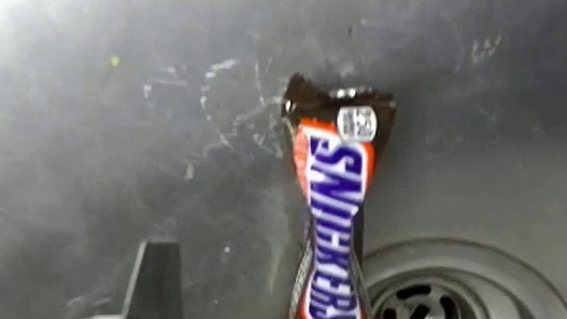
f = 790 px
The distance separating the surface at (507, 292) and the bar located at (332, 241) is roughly 8 centimetres.
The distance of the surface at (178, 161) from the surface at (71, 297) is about 7 centimetres.
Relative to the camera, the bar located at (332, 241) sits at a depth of 27 centimetres.
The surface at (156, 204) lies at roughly 29 centimetres from the camera.
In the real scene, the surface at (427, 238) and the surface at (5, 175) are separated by 16 centimetres, point to point.
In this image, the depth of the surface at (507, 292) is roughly 30 centimetres.
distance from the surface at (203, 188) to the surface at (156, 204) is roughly 2 centimetres
